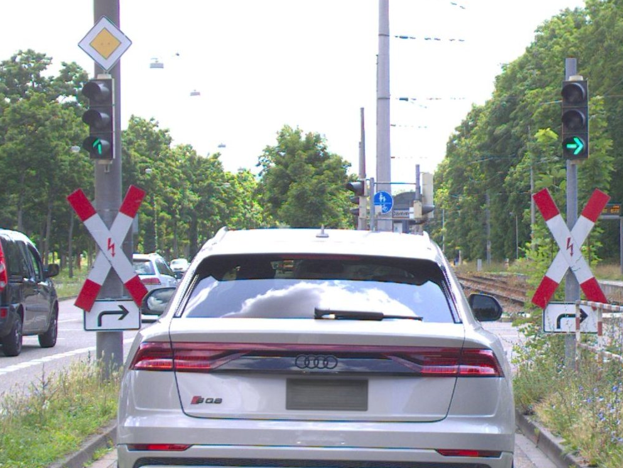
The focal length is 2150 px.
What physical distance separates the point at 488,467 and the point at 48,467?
15.2ft

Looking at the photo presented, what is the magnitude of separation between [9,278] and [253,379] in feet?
66.0

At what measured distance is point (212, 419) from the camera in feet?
32.7

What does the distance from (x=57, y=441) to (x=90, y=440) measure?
0.88 feet

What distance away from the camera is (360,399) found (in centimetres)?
996

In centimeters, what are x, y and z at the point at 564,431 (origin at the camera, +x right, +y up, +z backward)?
(207, -161, -1757)

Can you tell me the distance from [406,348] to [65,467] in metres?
4.72

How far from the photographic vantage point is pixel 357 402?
9881 mm

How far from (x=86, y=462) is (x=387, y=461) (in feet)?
17.3

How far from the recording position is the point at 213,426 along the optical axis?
392 inches

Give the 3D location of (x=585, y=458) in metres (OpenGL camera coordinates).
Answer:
(2.01, -1.64, -15.71)

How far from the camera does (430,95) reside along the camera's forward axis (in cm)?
5738

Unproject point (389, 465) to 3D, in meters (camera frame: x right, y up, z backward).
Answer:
(0.36, -1.05, -9.84)

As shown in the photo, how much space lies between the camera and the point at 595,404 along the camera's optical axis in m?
16.5

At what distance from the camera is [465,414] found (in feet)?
32.6

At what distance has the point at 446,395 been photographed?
32.6ft

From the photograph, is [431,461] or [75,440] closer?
[431,461]

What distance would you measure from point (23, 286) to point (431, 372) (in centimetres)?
2064

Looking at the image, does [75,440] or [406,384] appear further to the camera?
[75,440]

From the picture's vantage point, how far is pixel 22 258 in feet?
98.8
